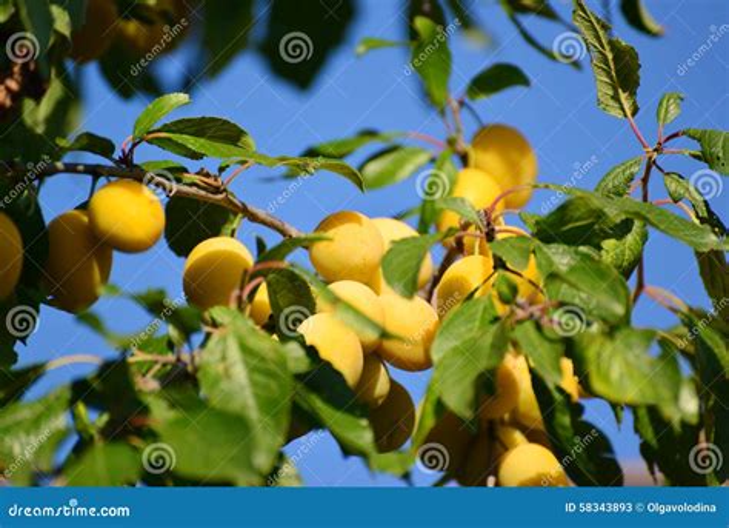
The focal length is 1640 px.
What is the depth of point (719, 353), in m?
0.598
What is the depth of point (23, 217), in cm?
61.1
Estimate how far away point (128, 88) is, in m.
0.683
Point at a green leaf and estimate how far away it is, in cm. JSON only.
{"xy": [249, 382], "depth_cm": 49.7}
